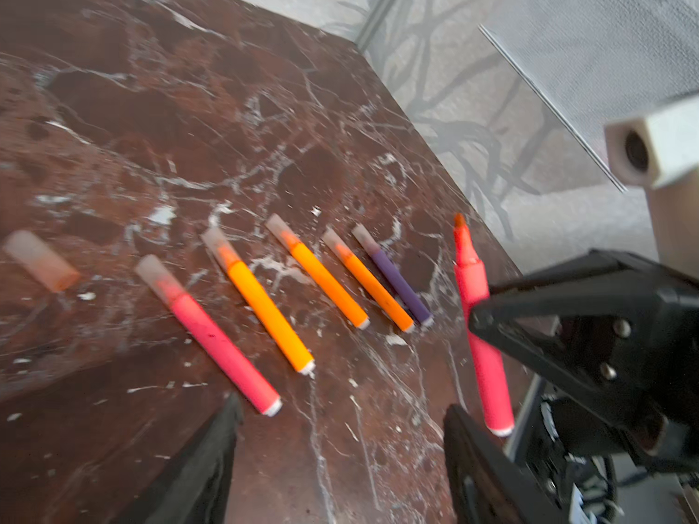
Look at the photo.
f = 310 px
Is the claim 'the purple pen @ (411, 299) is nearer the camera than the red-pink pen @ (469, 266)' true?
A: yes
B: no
B
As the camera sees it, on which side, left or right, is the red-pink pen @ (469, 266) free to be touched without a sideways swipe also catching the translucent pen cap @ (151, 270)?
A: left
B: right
B
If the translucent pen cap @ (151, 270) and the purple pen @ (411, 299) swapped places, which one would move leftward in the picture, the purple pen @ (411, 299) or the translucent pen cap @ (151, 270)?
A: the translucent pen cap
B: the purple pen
B
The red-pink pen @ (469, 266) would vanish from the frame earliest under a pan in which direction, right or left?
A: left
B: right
A
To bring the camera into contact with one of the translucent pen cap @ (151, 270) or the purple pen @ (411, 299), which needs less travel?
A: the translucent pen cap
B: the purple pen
A
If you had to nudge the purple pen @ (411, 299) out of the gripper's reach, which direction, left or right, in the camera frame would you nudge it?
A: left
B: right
B
